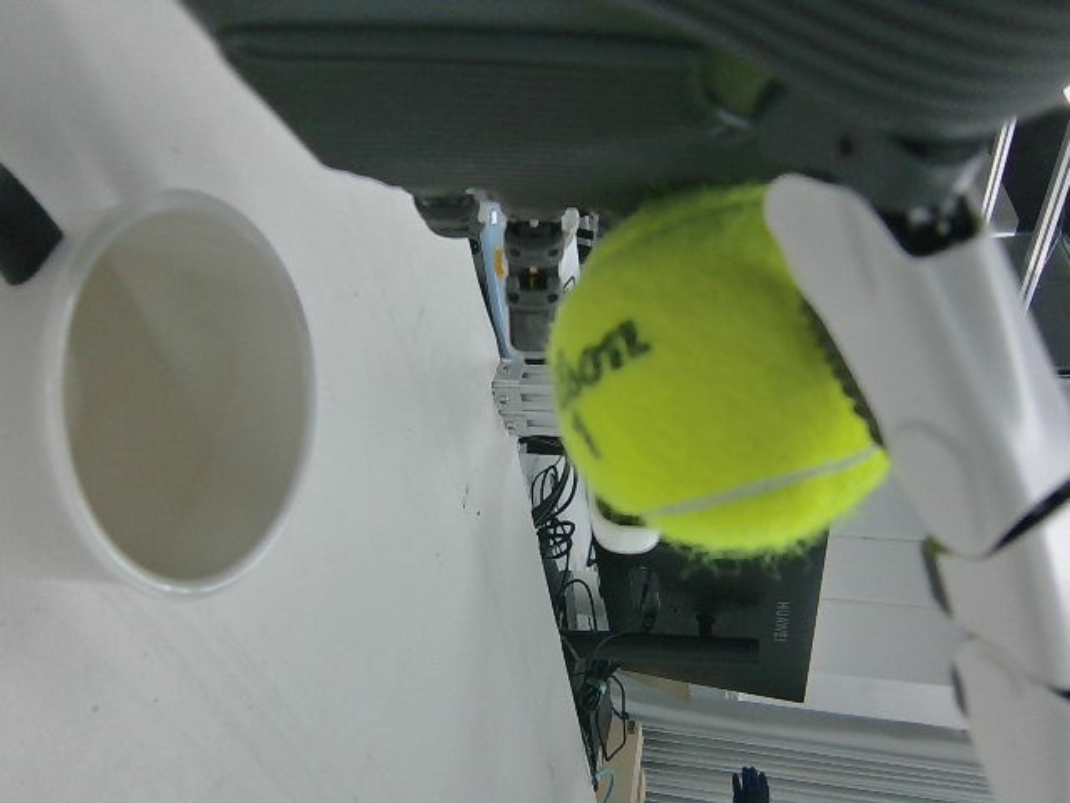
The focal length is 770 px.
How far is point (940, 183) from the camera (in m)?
0.072
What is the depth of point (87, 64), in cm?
27.0
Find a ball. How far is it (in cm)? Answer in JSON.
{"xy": [711, 425], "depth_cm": 11.0}
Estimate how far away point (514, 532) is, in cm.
86.0
